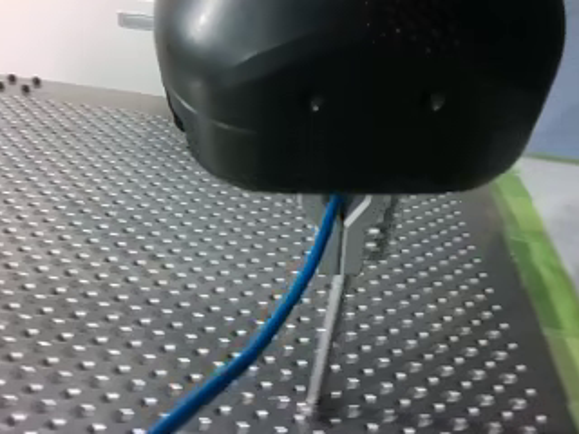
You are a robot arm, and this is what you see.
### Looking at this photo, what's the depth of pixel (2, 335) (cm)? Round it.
About 32 centimeters.

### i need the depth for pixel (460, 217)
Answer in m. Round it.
It's about 0.51 meters away.

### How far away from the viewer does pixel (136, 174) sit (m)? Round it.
The camera is 0.51 meters from pixel (136, 174).

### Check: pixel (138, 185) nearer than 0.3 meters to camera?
no

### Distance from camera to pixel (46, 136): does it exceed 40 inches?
no

